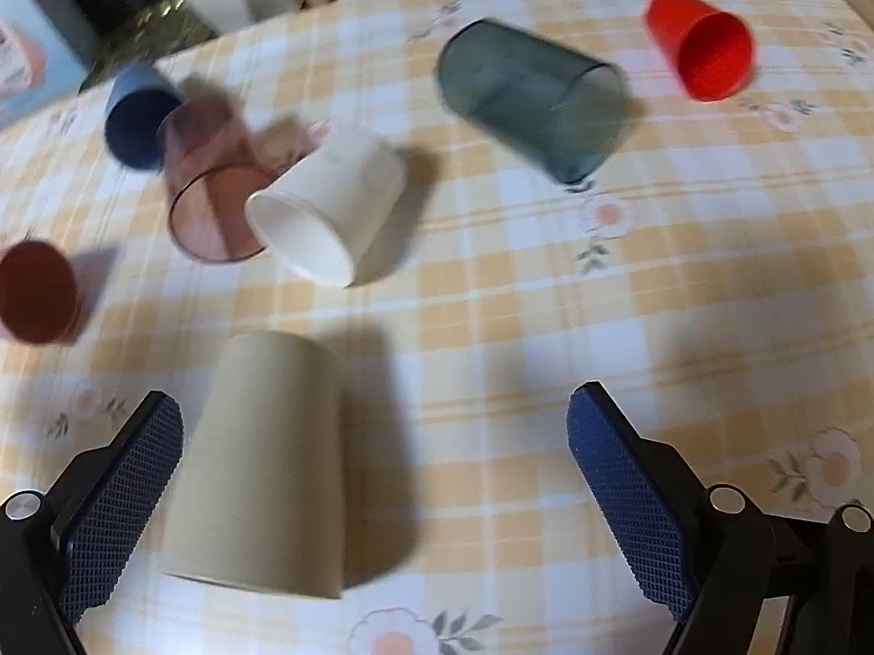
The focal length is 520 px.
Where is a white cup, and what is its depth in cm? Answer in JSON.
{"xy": [325, 212], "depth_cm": 23.0}
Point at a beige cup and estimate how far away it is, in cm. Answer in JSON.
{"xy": [254, 518], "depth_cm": 15.6}
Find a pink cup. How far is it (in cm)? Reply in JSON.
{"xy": [23, 295], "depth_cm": 29.1}
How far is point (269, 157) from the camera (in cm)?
34.8
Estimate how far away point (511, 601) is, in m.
0.167
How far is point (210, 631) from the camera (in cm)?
18.7
